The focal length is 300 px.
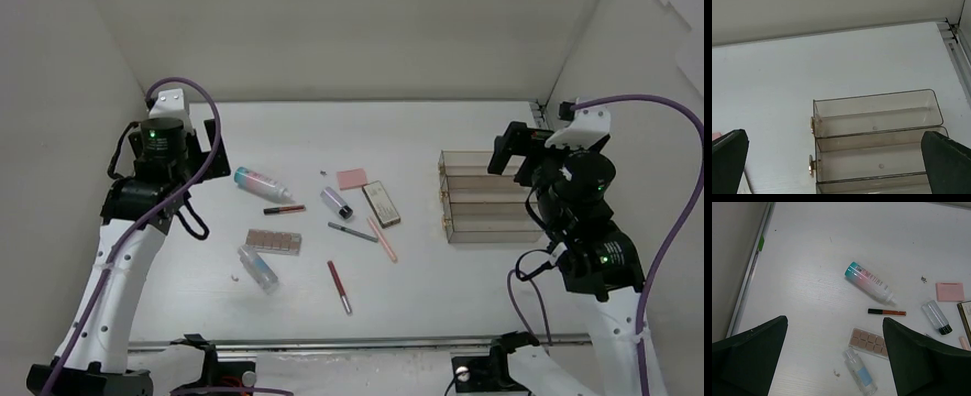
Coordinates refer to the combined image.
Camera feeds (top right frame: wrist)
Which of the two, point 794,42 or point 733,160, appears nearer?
point 733,160

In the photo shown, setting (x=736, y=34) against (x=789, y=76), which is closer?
(x=789, y=76)

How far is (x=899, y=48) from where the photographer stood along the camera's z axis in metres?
0.70

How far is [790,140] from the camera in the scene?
0.58 m

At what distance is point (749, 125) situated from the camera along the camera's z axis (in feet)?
1.99

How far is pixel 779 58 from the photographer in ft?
2.32

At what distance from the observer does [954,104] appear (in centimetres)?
60.2

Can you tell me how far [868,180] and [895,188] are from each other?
48mm

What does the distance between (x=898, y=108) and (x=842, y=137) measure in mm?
137

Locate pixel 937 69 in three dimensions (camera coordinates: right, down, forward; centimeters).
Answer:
(21.0, -6.1, 65.4)

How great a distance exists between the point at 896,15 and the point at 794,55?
27.8 centimetres

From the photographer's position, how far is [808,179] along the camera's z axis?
0.54m

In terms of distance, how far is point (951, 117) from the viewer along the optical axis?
58.6 centimetres

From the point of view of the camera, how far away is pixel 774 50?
0.72 meters

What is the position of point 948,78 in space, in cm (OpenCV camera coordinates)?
(22.9, -3.8, 63.8)

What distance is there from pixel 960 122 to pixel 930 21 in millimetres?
303

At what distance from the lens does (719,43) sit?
0.77 meters

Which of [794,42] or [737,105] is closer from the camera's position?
[737,105]

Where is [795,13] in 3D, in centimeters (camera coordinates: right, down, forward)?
(-11.2, -20.5, 71.6)

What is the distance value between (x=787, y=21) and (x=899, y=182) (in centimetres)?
46.6

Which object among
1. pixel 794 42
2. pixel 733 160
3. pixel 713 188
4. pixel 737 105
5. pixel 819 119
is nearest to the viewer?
pixel 713 188

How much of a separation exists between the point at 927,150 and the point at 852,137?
411mm

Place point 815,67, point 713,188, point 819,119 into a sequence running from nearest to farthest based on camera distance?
point 713,188 → point 819,119 → point 815,67
